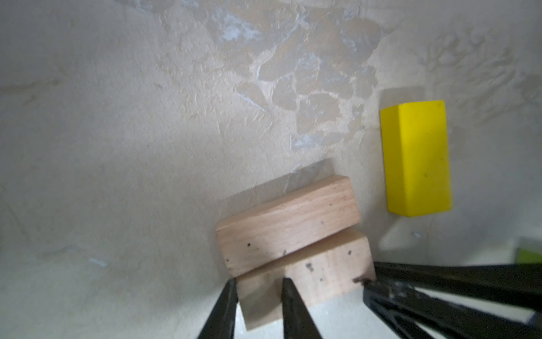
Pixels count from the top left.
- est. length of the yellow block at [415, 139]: 60 millimeters
